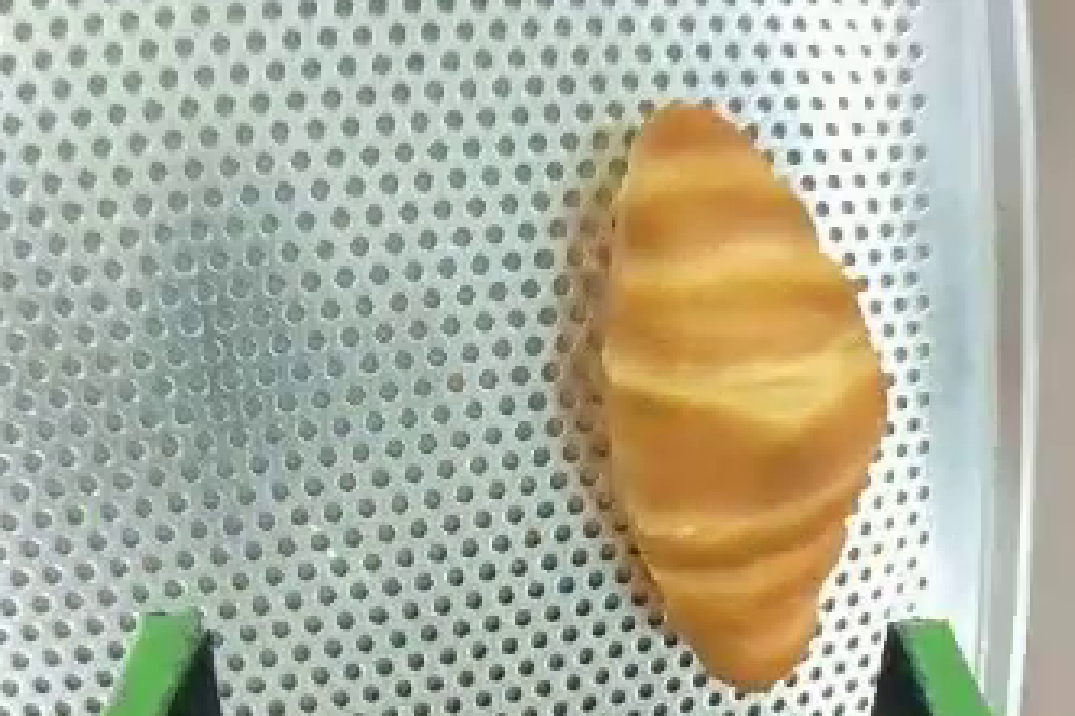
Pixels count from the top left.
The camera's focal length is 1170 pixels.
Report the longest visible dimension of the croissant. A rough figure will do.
The longest visible dimension of the croissant is 135 millimetres.
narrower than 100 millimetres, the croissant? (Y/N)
Y
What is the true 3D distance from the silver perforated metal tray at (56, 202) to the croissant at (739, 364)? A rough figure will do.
The direct distance between the silver perforated metal tray at (56, 202) and the croissant at (739, 364) works out to 156 millimetres.
